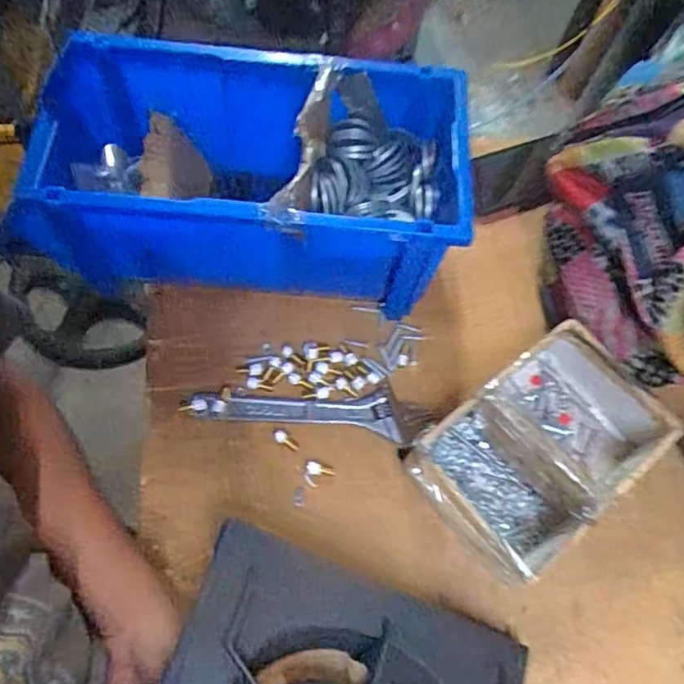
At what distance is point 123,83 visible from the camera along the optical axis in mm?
584

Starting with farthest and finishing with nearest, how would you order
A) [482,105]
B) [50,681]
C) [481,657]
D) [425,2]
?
[482,105] → [425,2] → [481,657] → [50,681]

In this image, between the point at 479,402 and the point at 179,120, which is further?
the point at 179,120

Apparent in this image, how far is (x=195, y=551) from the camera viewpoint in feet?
1.835

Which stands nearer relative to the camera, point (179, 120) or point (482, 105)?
point (179, 120)

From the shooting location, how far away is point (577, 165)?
572mm

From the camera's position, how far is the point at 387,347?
63.1 centimetres

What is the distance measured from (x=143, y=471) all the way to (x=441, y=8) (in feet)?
6.485

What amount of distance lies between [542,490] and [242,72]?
504 millimetres

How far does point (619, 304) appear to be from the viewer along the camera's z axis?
0.565 m

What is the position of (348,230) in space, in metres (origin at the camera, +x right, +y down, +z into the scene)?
(0.005, -0.095, 0.499)

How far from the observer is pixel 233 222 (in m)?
0.495

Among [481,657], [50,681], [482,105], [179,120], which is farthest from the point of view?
[482,105]

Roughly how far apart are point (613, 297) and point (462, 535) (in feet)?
0.891

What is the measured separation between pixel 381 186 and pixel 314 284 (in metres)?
0.127

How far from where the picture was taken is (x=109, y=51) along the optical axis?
1.818 feet

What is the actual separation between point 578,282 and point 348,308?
242mm

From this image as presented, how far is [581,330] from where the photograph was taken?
58.4cm

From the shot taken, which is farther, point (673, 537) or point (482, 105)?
point (482, 105)

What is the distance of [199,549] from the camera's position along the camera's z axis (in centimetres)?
56.1

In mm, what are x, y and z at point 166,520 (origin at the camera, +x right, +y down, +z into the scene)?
(-170, 173, 563)

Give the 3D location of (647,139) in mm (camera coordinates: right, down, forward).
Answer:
(272, -181, 522)

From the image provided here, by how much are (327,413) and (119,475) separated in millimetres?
213
